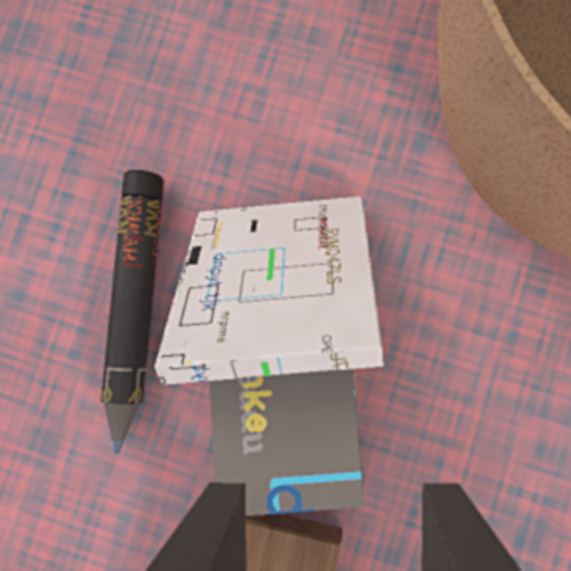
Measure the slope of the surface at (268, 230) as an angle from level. 44 degrees.
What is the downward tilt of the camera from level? 81 degrees.
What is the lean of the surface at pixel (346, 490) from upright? 90 degrees.
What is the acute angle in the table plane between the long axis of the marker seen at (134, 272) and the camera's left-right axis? 86 degrees.
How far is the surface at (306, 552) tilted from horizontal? 0 degrees.
